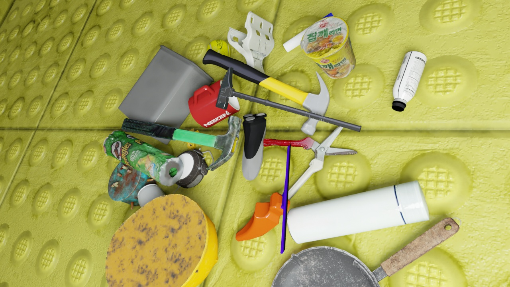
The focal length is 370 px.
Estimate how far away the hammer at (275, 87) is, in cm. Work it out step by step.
Edges: (208, 50), (316, 125)
Physical size across the view ≈ 29.7 cm
Size in the image = √((316 − 208)² + (125 − 50)²) = 131 px
Distance from the camera = focal length × physical size ÷ size in the image = 370 × 29.7 ÷ 131 = 83.9 cm
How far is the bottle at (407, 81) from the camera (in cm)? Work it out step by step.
Edges: (418, 51), (397, 111)
Physical size across the view ≈ 11.9 cm
Size in the image = √((418 − 397)² + (111 − 51)²) = 64 px
Distance from the camera = focal length × physical size ÷ size in the image = 370 × 11.9 ÷ 64 = 68.8 cm
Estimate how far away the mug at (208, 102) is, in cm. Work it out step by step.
Edges: (195, 121), (236, 97)
Physical size across the view ≈ 11.6 cm
Size in the image = √((236 − 195)² + (121 − 97)²) = 48 px
Distance from the camera = focal length × physical size ÷ size in the image = 370 × 11.6 ÷ 48 = 89.4 cm
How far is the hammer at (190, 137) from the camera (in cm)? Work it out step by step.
Edges: (121, 128), (240, 126)
Physical size across the view ≈ 28.6 cm
Size in the image = √((240 − 121)² + (128 − 126)²) = 119 px
Distance from the camera = focal length × physical size ÷ size in the image = 370 × 28.6 ÷ 119 = 88.9 cm
